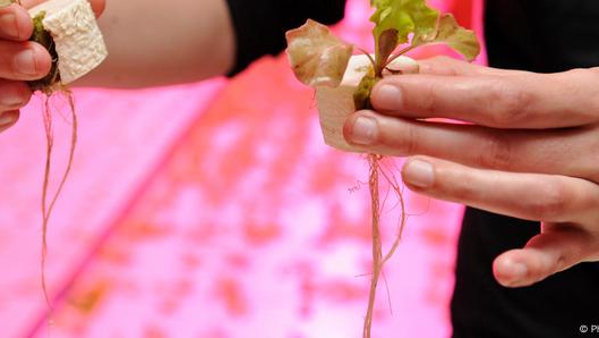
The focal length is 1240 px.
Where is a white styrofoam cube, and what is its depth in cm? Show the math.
Pixel: (345, 99)
Endpoints: (322, 133), (402, 56)
Size in pixels = √((402 - 322)² + (133 - 56)²) = 111 px
Actual size ≈ 3.8 cm
Distance from the camera = focal length × actual size / size in pixels = 1240 × 3.8 / 111 = 42.5 cm
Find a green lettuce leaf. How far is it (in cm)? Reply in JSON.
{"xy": [401, 7], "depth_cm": 40.3}
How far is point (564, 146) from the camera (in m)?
0.377
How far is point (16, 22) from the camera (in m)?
0.431
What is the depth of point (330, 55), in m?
0.394
